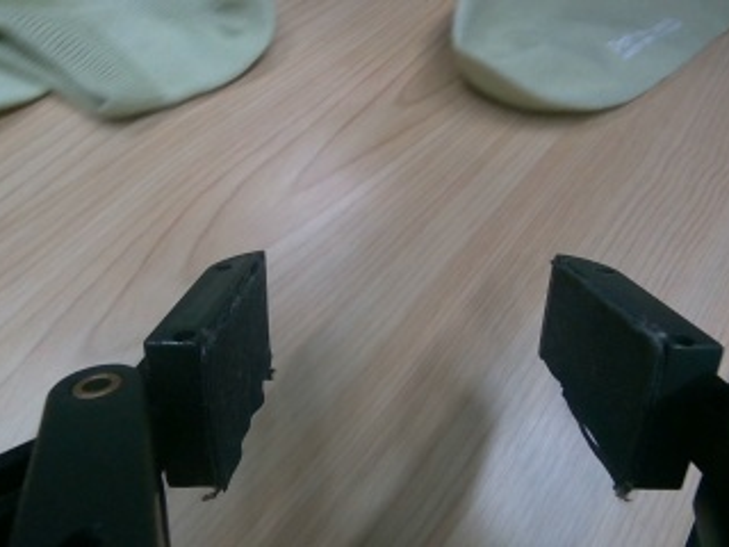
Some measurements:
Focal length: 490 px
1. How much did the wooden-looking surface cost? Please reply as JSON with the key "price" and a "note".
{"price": null, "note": "The price can't be told from the photo."}
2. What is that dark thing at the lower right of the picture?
It is one of the gripper's black jaws.
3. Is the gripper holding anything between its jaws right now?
No, nothing.
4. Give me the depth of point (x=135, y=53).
147 millimetres
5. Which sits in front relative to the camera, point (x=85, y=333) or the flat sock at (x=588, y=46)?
point (x=85, y=333)
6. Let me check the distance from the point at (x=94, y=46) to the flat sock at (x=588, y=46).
171 millimetres
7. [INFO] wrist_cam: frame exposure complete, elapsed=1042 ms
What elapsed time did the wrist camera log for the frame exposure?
1042 ms
